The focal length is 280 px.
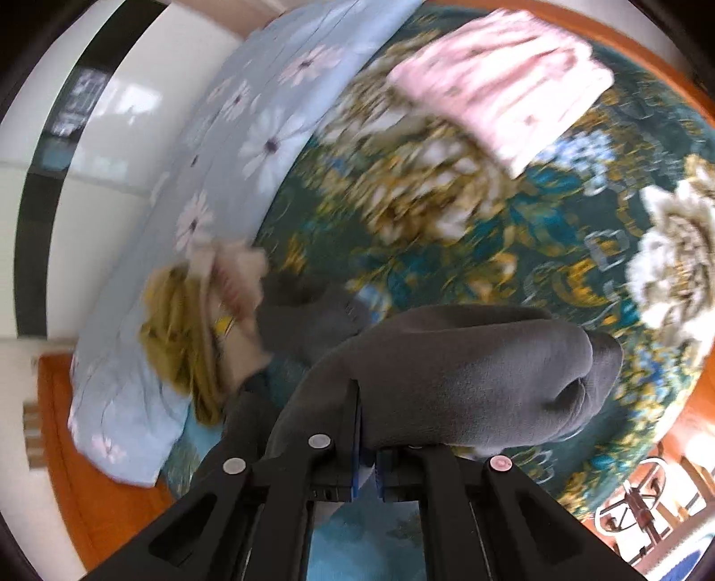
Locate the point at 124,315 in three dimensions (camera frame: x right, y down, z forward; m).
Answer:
(-0.867, 0.009, 0.734)

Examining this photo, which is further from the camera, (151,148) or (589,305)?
(151,148)

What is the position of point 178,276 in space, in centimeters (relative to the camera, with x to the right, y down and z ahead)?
(-35.8, -7.0, 45.0)

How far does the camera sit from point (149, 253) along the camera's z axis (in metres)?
0.73

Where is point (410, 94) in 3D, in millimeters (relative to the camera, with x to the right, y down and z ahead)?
(75, -330, 313)

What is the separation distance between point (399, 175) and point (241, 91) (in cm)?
61.2

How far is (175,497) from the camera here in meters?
0.78

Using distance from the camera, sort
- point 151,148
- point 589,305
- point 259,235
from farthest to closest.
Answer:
point 151,148 > point 259,235 > point 589,305

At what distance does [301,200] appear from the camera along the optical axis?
0.46 metres

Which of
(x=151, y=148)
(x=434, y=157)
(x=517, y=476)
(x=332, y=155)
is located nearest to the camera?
(x=517, y=476)

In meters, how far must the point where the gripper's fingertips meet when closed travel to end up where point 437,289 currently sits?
0.24

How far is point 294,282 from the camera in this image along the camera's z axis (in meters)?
0.43

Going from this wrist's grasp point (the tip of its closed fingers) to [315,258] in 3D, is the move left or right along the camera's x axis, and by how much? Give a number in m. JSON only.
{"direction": "left", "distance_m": 0.075}

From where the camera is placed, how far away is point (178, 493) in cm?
76.4

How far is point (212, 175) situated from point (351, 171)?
0.38m

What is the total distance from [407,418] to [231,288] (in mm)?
464

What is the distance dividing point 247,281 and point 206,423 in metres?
0.28

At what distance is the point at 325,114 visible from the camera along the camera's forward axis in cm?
44.6

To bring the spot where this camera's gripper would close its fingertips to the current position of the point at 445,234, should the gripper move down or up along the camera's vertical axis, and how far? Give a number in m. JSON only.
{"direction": "up", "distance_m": 0.137}

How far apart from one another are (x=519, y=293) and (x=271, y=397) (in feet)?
1.44

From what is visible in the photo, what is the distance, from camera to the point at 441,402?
8.6 centimetres

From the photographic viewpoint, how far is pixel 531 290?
27.5cm

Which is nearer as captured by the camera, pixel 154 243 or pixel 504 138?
pixel 504 138

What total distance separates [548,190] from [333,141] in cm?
36.9

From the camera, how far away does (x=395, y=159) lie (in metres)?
0.37

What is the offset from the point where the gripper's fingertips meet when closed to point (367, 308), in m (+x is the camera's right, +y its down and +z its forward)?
(0.009, -0.043, 0.256)
